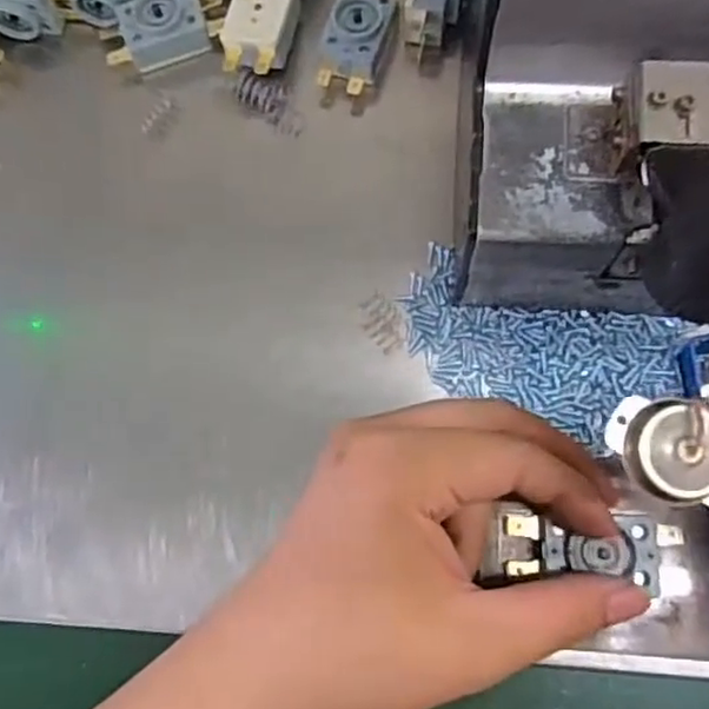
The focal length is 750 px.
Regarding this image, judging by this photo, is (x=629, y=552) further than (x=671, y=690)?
No

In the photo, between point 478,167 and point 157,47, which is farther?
point 157,47

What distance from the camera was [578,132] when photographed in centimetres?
23.7

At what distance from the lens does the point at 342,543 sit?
21.8 cm

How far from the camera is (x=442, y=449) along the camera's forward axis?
8.71 inches

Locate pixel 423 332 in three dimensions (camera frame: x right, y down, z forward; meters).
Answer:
(0.028, -0.009, 0.306)

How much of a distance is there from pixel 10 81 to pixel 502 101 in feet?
0.846

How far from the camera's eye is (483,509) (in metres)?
0.259

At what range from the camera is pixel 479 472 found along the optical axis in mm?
221

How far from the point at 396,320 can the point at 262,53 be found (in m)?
0.132

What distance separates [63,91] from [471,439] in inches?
10.89

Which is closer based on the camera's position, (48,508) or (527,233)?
(527,233)

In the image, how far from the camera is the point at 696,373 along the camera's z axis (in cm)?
29.2

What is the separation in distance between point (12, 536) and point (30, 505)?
0.014m

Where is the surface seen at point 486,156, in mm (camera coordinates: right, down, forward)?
(42, -64, 240)

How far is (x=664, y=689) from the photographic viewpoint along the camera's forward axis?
0.962 ft

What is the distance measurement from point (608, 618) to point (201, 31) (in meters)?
0.292

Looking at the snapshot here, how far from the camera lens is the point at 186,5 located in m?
0.335

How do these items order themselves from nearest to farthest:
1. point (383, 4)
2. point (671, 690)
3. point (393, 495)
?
point (393, 495)
point (671, 690)
point (383, 4)

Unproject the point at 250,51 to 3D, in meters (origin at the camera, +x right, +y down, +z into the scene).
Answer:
(-0.046, -0.134, 0.326)

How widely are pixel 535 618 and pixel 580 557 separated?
37mm

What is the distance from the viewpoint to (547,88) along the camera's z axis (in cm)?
24.2

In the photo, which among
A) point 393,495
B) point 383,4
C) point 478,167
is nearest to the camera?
point 393,495
